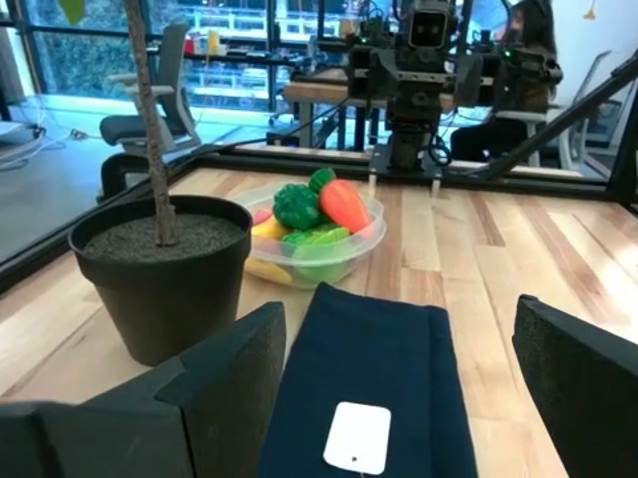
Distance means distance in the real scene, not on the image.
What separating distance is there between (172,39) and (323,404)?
3.158m

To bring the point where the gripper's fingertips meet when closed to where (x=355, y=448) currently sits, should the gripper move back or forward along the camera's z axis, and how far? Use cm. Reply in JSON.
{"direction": "forward", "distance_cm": 14.2}

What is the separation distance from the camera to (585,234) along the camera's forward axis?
0.563 m

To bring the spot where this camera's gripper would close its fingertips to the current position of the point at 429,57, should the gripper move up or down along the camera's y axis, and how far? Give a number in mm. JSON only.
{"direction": "up", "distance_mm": 245}

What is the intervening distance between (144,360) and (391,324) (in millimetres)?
193

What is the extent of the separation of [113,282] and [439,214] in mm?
456

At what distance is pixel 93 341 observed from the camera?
354mm

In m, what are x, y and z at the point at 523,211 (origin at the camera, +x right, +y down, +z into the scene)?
(0.311, -0.041, 0.630)

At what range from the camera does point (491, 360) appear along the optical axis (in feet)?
1.096

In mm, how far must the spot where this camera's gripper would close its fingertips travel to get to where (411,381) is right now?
213

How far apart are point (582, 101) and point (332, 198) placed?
47.7 cm

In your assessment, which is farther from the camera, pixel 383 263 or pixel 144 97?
pixel 383 263

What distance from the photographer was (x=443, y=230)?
1.842 ft

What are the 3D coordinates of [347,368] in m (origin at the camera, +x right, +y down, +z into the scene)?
(0.021, 0.094, 0.311)

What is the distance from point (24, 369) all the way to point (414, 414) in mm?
278

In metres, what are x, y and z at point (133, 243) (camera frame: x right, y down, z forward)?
(-0.134, 0.004, 0.325)

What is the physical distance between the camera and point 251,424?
0.274 ft

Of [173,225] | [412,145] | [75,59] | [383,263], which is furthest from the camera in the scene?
[75,59]

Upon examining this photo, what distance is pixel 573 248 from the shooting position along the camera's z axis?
51.9 cm

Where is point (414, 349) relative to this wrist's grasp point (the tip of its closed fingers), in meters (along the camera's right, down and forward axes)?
(0.055, 0.066, 0.222)

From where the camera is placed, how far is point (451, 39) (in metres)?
0.530

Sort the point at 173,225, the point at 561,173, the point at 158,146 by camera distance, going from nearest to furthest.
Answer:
the point at 158,146 → the point at 173,225 → the point at 561,173

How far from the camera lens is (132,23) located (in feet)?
0.886

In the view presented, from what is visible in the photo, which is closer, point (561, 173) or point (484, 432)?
point (484, 432)

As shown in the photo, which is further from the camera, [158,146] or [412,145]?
[412,145]

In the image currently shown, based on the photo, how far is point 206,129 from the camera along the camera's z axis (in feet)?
13.357

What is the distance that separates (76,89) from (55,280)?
16.381ft
